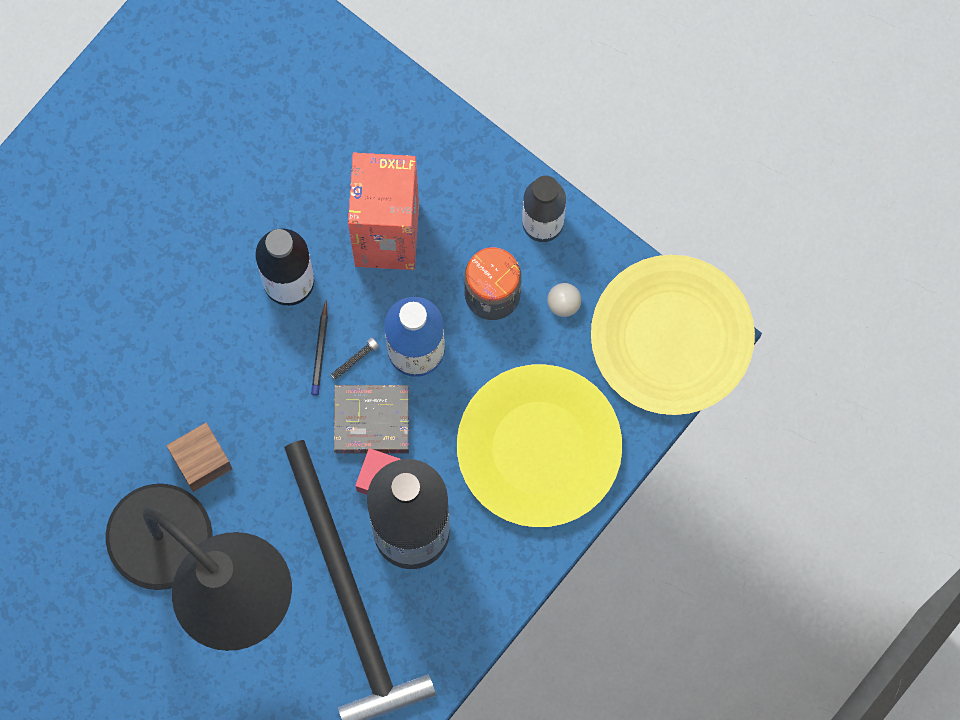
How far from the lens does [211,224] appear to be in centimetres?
383.9

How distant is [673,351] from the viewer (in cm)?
380.3

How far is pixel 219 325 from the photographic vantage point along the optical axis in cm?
381.4

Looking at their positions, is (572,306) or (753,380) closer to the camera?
(572,306)

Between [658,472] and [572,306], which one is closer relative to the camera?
[572,306]

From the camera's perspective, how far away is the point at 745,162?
4700 millimetres

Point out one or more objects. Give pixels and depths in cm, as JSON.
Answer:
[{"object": "plate", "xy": [672, 334], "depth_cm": 380.8}, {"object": "bottle", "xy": [543, 209], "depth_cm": 371.1}]

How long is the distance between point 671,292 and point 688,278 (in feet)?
0.085

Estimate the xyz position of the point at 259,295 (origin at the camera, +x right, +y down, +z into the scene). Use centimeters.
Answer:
(-25.9, -7.6, 382.1)

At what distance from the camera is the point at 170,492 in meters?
3.755

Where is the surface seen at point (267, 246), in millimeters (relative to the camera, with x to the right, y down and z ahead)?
(-237, -127, 3638)

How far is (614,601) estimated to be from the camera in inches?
179.93

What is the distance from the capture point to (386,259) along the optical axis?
378.2 cm

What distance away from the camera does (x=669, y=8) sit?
4.747 metres

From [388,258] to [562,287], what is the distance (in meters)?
0.205

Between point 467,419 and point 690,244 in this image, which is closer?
point 467,419

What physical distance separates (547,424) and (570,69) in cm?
106.7

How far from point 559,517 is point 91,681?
56.8 centimetres
